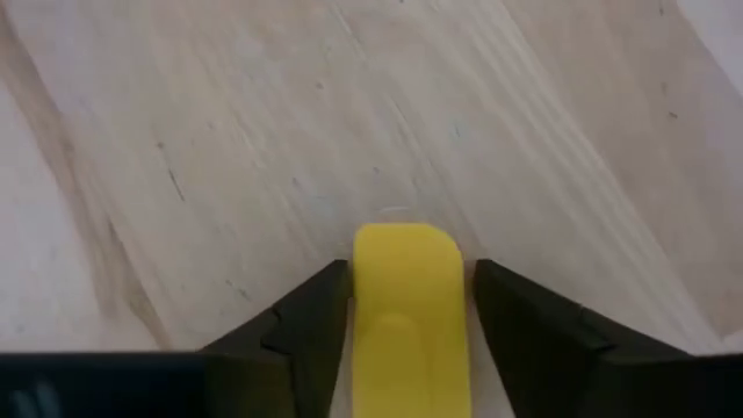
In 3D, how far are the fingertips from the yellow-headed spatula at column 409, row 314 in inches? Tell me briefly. The fingertips are 0.6 inches from the yellow-headed spatula at column 409, row 314.
